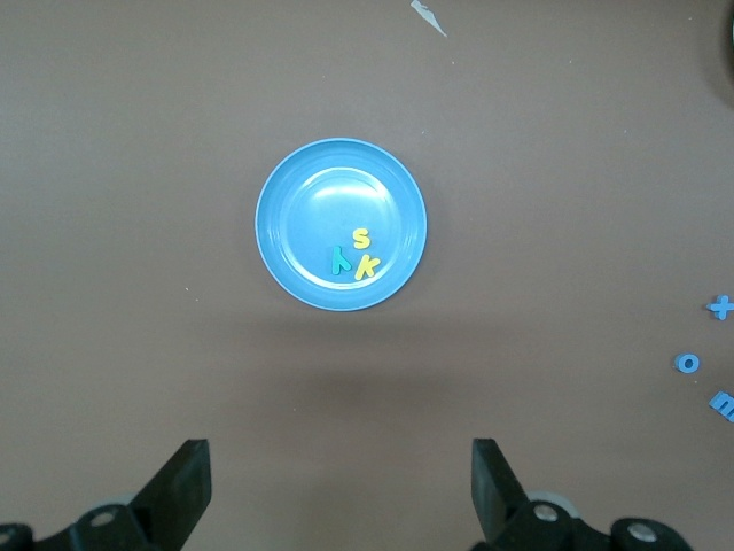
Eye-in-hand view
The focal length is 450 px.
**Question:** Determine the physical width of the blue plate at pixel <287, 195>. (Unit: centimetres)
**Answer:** 19.8 cm

